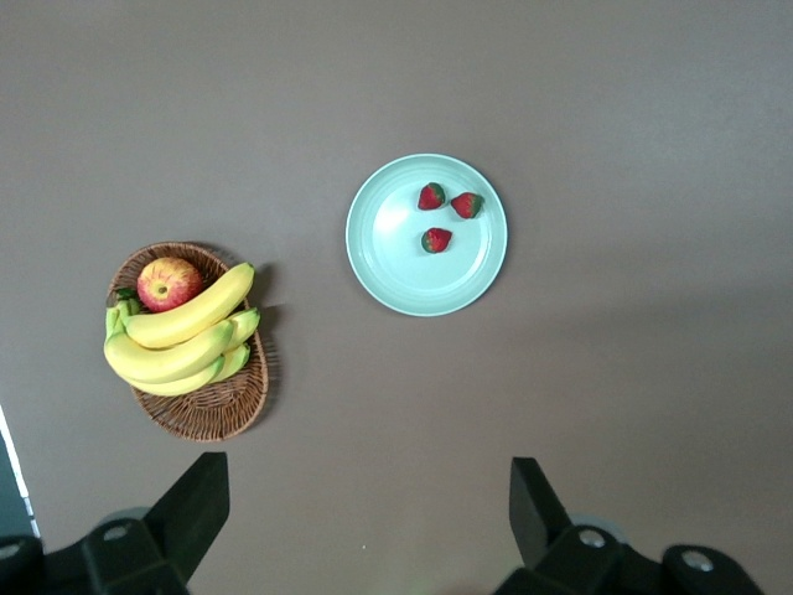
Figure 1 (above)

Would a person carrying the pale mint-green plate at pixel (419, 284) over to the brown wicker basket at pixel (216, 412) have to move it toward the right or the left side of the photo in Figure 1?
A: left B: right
A: left
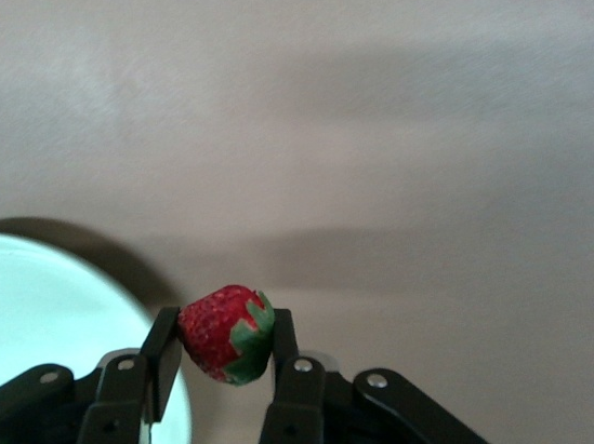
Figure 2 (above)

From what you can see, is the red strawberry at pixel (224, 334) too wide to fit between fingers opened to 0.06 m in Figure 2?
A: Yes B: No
B: No
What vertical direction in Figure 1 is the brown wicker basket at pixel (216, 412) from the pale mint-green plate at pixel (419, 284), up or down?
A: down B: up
A: down
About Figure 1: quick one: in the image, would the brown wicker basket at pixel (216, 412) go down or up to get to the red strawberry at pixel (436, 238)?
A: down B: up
B: up
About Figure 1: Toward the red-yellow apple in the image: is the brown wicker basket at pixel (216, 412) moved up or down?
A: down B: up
B: up
